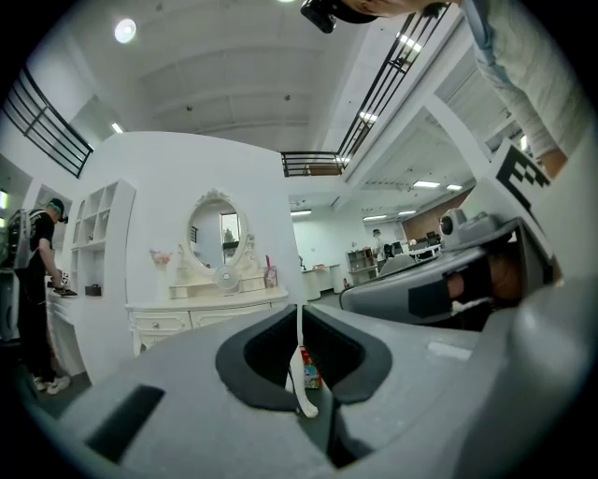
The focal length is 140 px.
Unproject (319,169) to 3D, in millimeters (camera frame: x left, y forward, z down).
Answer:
(-497, 3423, -1739)

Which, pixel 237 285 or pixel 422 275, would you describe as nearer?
pixel 422 275

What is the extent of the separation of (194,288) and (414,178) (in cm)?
524.8

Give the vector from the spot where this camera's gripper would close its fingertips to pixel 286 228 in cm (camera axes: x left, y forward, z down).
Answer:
(11.9, 105.2, -12.3)

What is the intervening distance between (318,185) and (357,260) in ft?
8.294

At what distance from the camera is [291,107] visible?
3.608 m

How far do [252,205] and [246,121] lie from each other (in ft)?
15.658

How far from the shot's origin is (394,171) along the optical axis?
2979 millimetres

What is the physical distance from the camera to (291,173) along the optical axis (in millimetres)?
3396

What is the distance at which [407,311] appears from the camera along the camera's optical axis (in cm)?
6.3

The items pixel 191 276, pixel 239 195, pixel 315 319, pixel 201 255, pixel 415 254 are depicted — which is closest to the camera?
pixel 315 319

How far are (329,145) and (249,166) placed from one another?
4428 mm

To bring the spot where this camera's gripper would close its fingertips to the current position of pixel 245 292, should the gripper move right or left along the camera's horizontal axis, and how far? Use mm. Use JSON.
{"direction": "left", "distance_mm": 345}

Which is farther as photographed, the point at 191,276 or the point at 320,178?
the point at 320,178

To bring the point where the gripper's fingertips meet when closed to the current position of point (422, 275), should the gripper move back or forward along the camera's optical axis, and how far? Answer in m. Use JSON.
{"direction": "back", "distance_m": 0.049}

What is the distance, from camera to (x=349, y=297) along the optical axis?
92 millimetres

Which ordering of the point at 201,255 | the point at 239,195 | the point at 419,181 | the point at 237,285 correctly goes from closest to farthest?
1. the point at 237,285
2. the point at 201,255
3. the point at 239,195
4. the point at 419,181

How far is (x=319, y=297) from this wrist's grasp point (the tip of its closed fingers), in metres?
3.682

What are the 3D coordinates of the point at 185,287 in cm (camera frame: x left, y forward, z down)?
(78.1, 78.0, 34.6)

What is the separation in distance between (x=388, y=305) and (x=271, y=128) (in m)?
5.862

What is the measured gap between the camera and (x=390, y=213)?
4911 mm

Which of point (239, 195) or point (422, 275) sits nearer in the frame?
point (422, 275)

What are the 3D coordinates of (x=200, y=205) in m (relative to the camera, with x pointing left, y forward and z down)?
(0.840, 1.037, -0.269)

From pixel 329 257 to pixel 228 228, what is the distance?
3.345 metres

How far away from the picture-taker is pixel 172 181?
40.94 inches

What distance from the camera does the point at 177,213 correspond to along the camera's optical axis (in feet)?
3.214

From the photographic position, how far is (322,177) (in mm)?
3197
